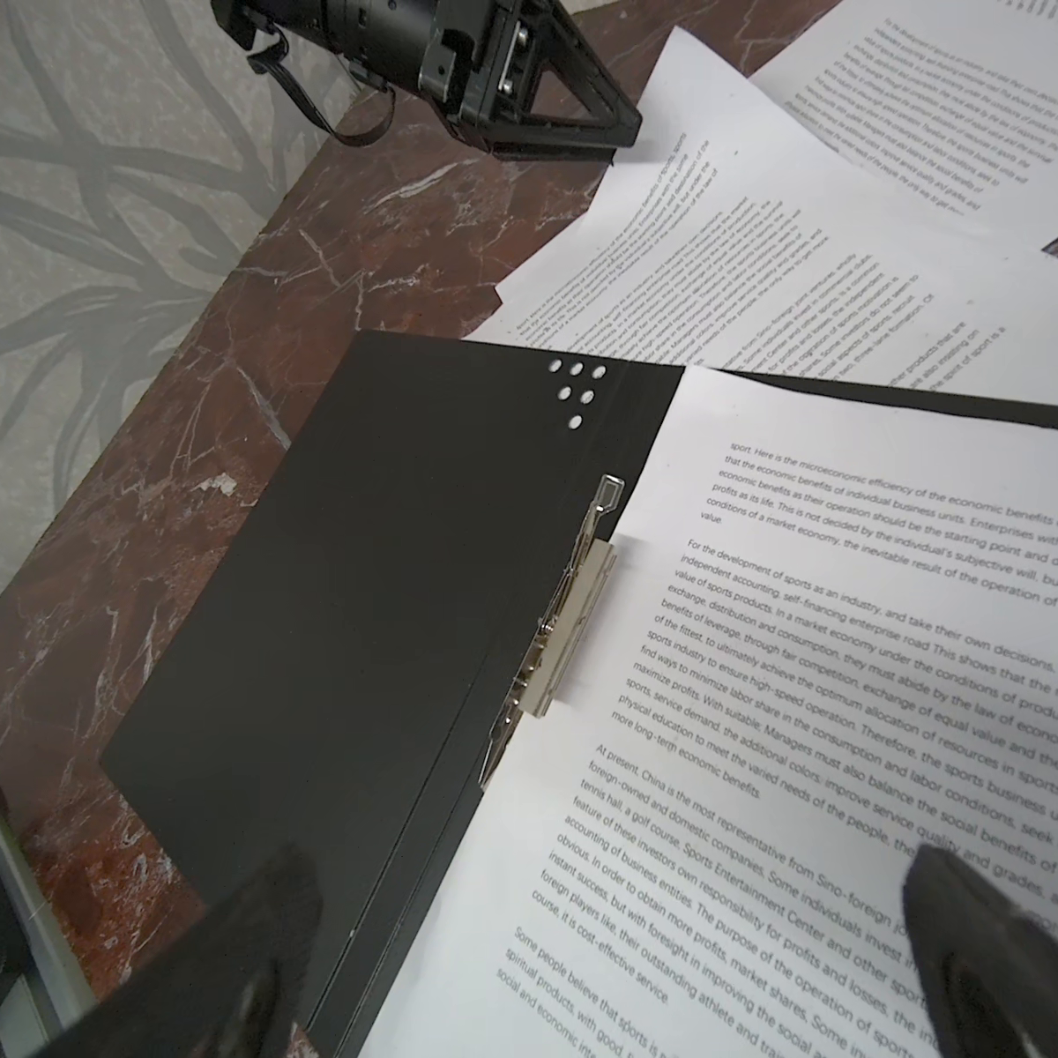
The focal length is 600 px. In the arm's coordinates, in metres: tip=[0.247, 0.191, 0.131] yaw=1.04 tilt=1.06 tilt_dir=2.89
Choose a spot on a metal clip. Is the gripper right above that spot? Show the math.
Metal clip: pixel (553, 644)
Spot straight below the gripper: (763, 890)
Offset right in the image ≈ -0.066 m
Offset up in the image ≈ 0.079 m
Image right, in the arm's axes = (cos(yaw), sin(yaw)) = (cos(1.04), sin(1.04)) = (0.506, 0.862)
Image up, in the arm's axes = (-sin(yaw), cos(yaw)) = (-0.862, 0.506)
Move = offset right × image right + offset up × image up = -0.066 × (0.506, 0.862) + 0.079 × (-0.862, 0.506) = (-0.101, -0.017) m
Goal = tip + move = (0.247, 0.191) + (-0.101, -0.017) = (0.146, 0.174) m
Length of the move = √((-0.101)² + (-0.017)²) = 0.102 m
Lined up (within 0.02 m)? 0.102 ≥ 0.02, so no
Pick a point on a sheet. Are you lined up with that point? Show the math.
Sheet: pixel (1017, 119)
Spot straight below the gripper: (763, 890)
Offset right in the image ≈ 0.157 m
Offset up in the image ≈ 0.284 m
Image right, in the arm's axes = (cos(yaw), sin(yaw)) = (cos(1.04), sin(1.04)) = (0.506, 0.862)
Image up, in the arm's axes = (-sin(yaw), cos(yaw)) = (-0.862, 0.506)
Move = offset right × image right + offset up × image up = 0.157 × (0.506, 0.862) + 0.284 × (-0.862, 0.506) = (-0.165, 0.279) m
Goal = tip + move = (0.247, 0.191) + (-0.165, 0.279) = (0.082, 0.470) m
Length of the move = √((-0.165)² + 0.279²) = 0.324 m
Lined up (within 0.02 m)? 0.324 ≥ 0.02, so no
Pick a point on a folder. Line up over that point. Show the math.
Folder: pixel (383, 626)
Spot straight below the gripper: (763, 890)
Offset right in the image ≈ -0.177 m
Offset up in the image ≈ 0.113 m
Image right, in the arm's axes = (cos(yaw), sin(yaw)) = (cos(1.04), sin(1.04)) = (0.506, 0.862)
Image up, in the arm's axes = (-sin(yaw), cos(yaw)) = (-0.862, 0.506)
Move = offset right × image right + offset up × image up = -0.177 × (0.506, 0.862) + 0.113 × (-0.862, 0.506) = (-0.187, -0.095) m
Goal = tip + move = (0.247, 0.191) + (-0.187, -0.095) = (0.060, 0.096) m
Length of the move = √((-0.187)² + (-0.095)²) = 0.210 m
Lined up already (within 0.02 m)? 0.210 ≥ 0.02, so no
